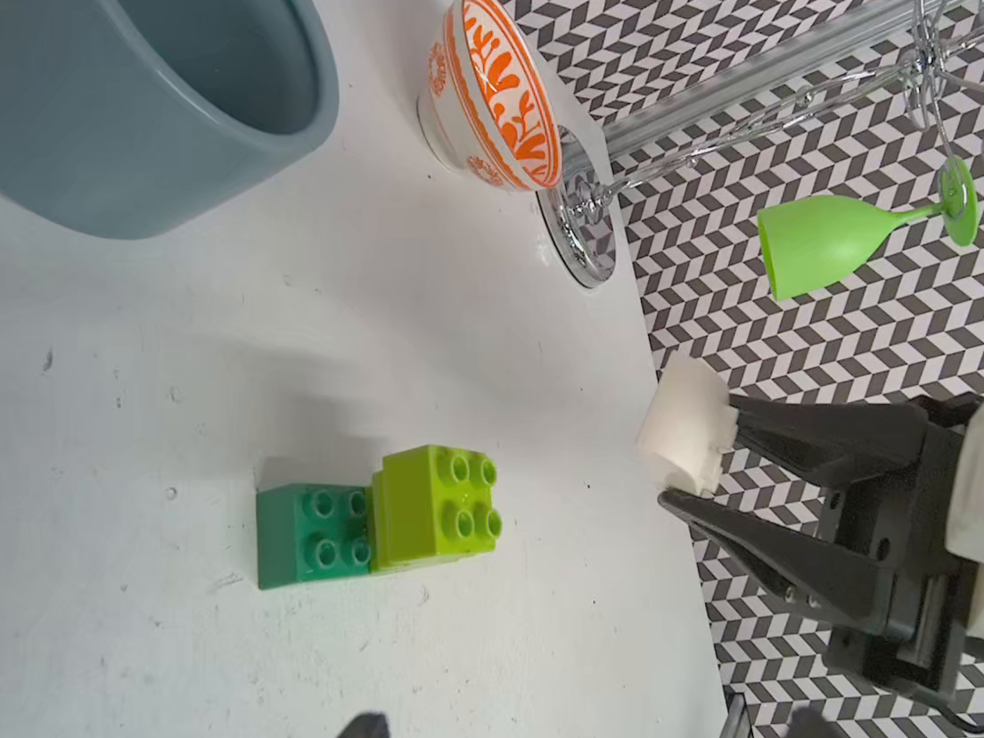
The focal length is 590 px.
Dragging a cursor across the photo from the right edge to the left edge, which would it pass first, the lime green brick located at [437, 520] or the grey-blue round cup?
the lime green brick

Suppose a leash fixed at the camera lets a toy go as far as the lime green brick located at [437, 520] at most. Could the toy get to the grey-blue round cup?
yes

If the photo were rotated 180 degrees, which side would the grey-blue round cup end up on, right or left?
right

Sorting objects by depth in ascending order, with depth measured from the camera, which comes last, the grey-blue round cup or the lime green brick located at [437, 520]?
the lime green brick

